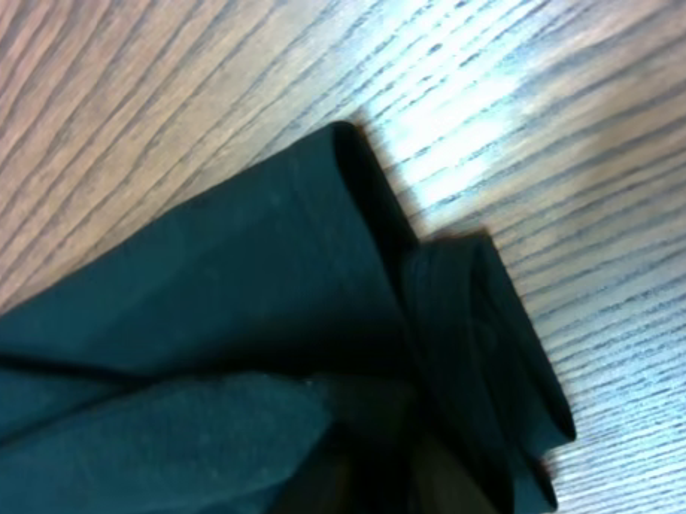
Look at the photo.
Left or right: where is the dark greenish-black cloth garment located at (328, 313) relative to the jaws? left
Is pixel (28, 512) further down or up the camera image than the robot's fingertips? down
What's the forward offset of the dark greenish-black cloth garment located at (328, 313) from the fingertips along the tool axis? 80 millimetres
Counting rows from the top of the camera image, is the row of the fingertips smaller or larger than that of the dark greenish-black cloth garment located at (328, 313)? larger
